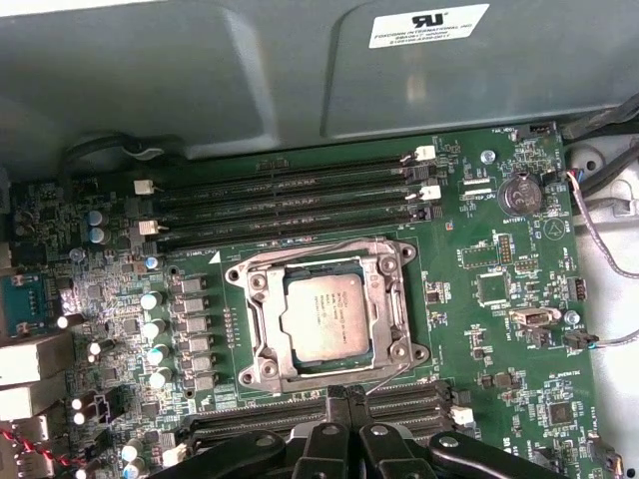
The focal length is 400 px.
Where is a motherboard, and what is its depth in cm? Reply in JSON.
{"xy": [218, 289], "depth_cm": 21.2}
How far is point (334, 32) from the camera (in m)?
0.107
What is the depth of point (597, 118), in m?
0.192
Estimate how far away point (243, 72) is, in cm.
12.7
